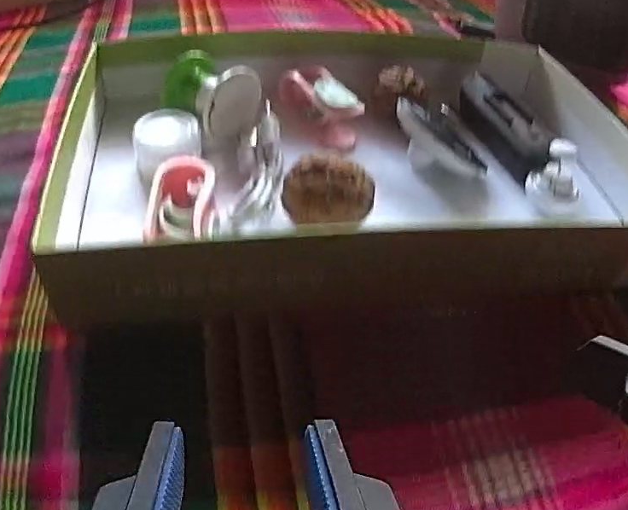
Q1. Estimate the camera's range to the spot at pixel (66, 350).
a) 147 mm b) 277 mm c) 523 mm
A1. a

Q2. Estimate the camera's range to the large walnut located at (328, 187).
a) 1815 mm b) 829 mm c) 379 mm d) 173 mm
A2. d

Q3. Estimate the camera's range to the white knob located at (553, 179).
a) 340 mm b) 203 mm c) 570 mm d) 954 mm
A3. b

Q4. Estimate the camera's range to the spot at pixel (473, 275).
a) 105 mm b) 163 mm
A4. b

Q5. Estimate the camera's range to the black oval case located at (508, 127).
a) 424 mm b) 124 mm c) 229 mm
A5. c

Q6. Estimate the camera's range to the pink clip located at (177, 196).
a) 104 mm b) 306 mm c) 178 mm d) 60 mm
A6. c

